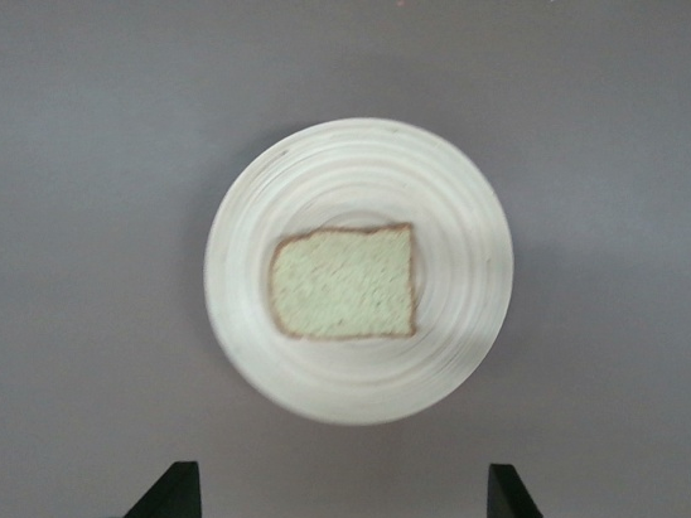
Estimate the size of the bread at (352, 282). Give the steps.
Physical size ~ 14.0 cm
Opposite edges: (270, 285), (412, 280)
Size in pixels = sqrt((412 - 270)**2 + (285 - 280)**2) = 142 px
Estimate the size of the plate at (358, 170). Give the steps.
Physical size ~ 30.1 cm
Opposite edges: (204, 271), (512, 271)
Size in pixels = 512 - 204 = 308 px
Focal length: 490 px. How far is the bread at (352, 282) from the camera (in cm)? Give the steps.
Depth = focal length * physical size / size in pixels = 490 * 14.0 / 142 = 48.3 cm
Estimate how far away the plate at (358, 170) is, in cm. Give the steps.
Depth = focal length * physical size / size in pixels = 490 * 30.1 / 308 = 47.9 cm
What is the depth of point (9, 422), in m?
0.49
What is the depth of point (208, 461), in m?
0.53
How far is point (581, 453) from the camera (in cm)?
60.2
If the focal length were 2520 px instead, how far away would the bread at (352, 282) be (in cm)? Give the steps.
Depth = focal length * physical size / size in pixels = 2520 * 14.0 / 142 = 248.5 cm
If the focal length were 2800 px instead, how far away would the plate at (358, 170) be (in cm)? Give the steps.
Depth = focal length * physical size / size in pixels = 2800 * 30.1 / 308 = 273.6 cm
